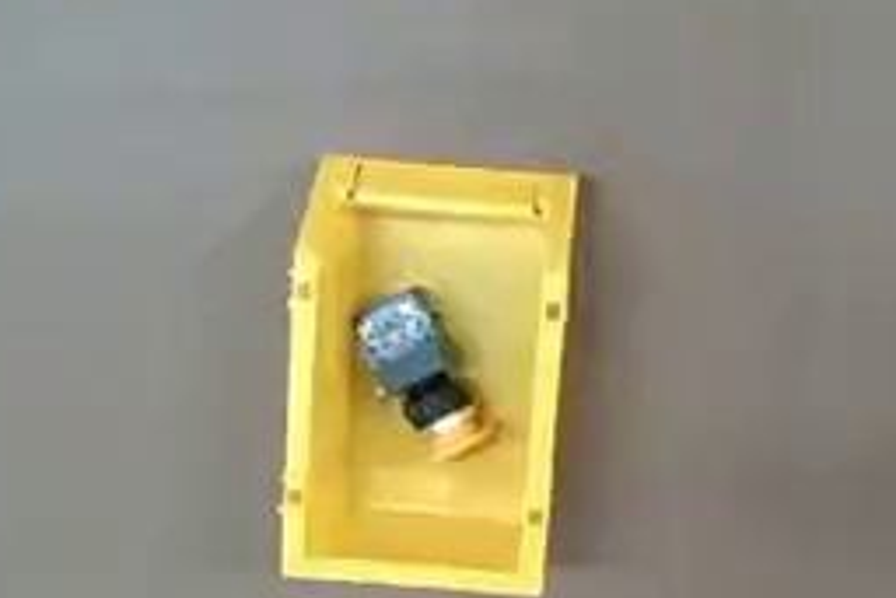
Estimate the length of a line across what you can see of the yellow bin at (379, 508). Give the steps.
Physical span ≈ 18.4 cm
Edges: (407, 586), (440, 164)
Apparent span = √((440 - 407)² + (586 - 164)²) = 423 px
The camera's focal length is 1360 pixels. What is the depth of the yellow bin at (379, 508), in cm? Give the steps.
Depth = focal length · physical span / apparent span = 1360 · 18.4 / 423 = 59.2 cm
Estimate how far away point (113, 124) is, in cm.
62.7
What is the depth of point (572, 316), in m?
0.644
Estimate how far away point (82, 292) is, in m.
0.639
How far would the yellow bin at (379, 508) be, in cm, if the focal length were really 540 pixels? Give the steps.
Depth = focal length · physical span / apparent span = 540 · 18.4 / 423 = 23.5 cm
